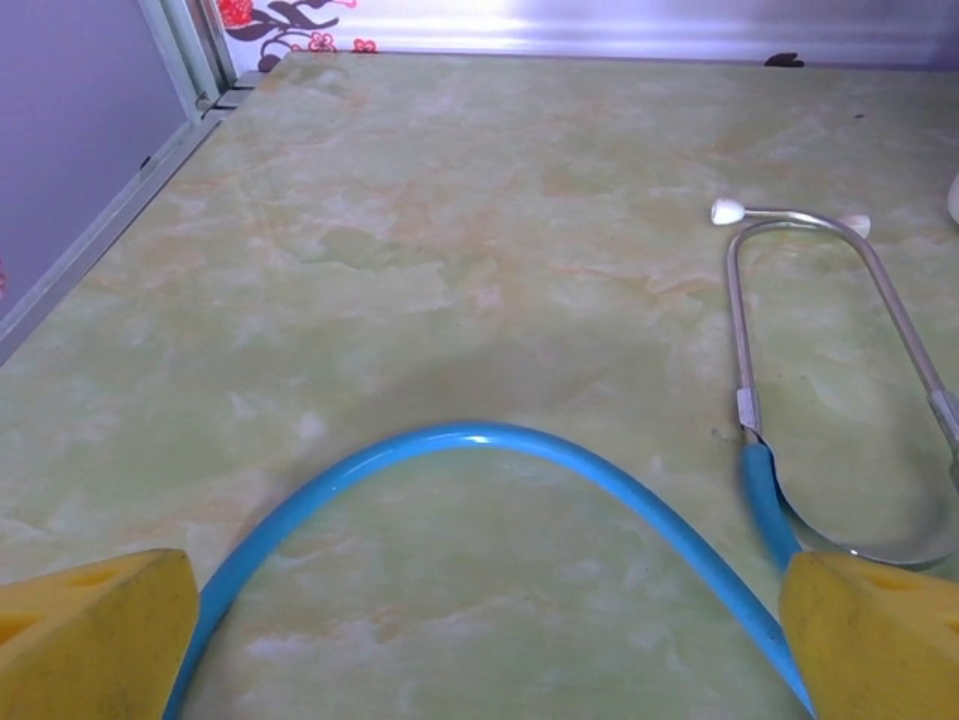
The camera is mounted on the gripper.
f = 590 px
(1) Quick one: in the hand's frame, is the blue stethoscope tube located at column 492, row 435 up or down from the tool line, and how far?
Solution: down by 4.3 cm
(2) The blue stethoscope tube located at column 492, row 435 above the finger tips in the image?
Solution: yes
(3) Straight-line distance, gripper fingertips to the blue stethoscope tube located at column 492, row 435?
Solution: 9.6 cm
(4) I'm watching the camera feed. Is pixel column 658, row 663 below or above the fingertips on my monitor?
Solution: below
